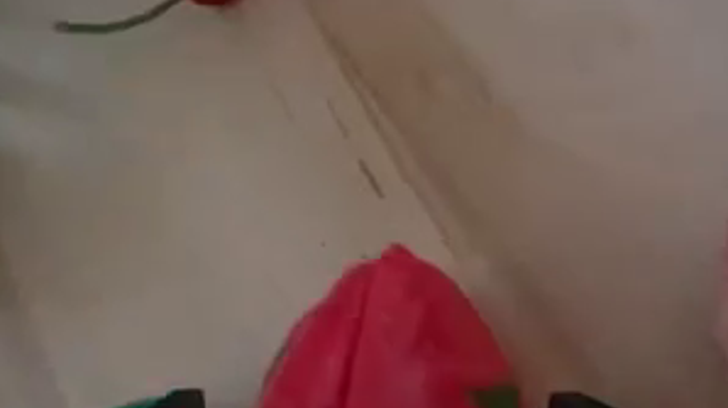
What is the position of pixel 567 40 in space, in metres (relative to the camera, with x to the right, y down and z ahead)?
(0.037, -0.030, 0.153)

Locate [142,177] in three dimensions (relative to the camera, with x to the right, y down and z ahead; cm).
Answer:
(-5.6, -0.7, 19.8)

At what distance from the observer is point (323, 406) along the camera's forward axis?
0.341 feet

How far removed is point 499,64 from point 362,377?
7.7 cm

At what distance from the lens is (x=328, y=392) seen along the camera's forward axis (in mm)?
105

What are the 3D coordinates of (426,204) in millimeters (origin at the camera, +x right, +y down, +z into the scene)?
(12, 0, 160)

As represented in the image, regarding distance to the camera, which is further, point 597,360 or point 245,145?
point 245,145

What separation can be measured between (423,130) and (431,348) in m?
0.063

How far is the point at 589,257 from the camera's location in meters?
0.143

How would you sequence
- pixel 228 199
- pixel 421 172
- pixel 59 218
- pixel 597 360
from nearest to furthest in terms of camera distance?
pixel 597 360 < pixel 421 172 < pixel 228 199 < pixel 59 218

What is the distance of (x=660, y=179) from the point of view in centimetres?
14.0

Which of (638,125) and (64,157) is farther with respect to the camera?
(64,157)

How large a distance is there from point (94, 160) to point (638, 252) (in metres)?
0.138

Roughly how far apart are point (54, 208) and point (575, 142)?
138 millimetres

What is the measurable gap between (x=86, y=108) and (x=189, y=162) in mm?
41

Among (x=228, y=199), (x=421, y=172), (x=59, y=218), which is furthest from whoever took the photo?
(x=59, y=218)

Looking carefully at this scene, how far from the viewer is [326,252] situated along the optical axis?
0.552 ft

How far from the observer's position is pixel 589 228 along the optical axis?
14.4 cm

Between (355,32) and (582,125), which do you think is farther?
(355,32)

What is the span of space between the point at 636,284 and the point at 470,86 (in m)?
0.050

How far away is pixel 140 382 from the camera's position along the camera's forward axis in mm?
187

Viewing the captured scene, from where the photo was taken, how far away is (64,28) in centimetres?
22.2

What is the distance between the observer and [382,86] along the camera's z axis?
0.557 ft
